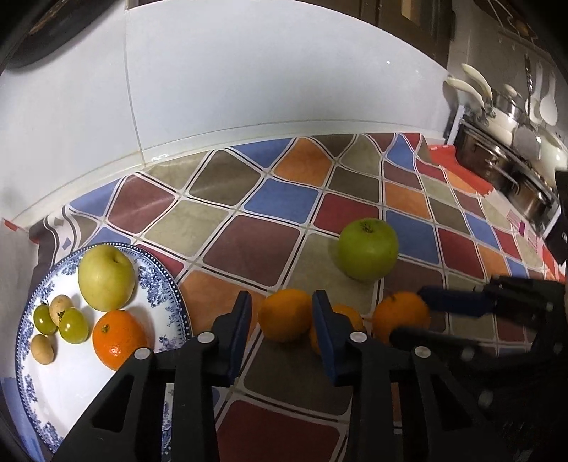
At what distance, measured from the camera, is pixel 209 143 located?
242mm

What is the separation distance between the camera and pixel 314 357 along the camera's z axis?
126 mm

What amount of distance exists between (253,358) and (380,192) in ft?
0.825

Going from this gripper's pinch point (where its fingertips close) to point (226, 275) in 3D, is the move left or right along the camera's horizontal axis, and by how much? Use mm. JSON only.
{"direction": "left", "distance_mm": 43}

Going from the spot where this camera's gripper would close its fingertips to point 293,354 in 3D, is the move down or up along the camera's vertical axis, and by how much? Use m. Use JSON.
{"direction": "down", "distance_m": 0.038}

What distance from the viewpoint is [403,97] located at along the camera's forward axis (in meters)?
0.313

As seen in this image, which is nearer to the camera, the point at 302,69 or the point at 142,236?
the point at 142,236

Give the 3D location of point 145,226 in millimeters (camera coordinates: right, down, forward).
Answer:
(-146, -16, 201)

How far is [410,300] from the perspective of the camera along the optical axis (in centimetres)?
11.9

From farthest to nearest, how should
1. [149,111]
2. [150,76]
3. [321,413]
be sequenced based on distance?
[149,111], [150,76], [321,413]

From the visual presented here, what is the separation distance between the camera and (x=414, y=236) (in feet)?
0.694

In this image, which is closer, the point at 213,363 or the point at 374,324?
the point at 213,363

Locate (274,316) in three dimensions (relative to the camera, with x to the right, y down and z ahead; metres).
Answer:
(-0.004, 0.043, 0.119)

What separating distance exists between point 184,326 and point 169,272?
5.9 cm

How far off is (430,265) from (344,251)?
11.1cm

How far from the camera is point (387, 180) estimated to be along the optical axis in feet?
0.960

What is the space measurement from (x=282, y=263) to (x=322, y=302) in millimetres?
77

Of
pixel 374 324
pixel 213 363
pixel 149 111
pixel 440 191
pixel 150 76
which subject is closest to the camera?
pixel 213 363

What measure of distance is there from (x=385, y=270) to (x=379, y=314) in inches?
1.52

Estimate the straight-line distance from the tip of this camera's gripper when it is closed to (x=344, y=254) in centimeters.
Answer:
5.7

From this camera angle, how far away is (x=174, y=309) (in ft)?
0.432

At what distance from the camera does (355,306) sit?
6.04 inches

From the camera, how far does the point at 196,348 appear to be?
6.9cm

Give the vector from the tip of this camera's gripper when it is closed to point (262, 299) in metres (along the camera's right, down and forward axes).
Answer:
(-0.014, 0.007, 0.025)

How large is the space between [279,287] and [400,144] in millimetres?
363

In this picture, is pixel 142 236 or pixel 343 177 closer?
pixel 142 236

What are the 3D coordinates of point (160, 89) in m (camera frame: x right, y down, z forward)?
(-0.133, -0.167, 0.168)
